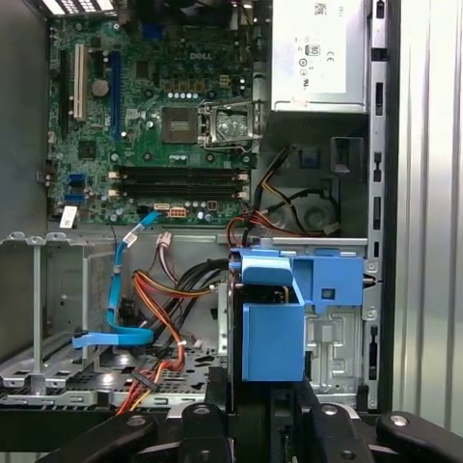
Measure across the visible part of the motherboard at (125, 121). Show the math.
Actual size ≈ 23.5 cm
Edges: (49, 119), (246, 126)
Size in pixels = √((246 - 49)² + (126 - 119)²) = 197 px
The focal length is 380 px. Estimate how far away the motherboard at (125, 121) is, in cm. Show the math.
Depth = focal length × actual size / size in pixels = 380 × 23.5 / 197 = 45.3 cm
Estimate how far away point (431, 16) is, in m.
0.47
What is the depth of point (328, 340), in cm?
30.8
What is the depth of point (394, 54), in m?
0.30
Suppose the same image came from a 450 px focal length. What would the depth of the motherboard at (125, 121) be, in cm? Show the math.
Depth = focal length × actual size / size in pixels = 450 × 23.5 / 197 = 53.7 cm
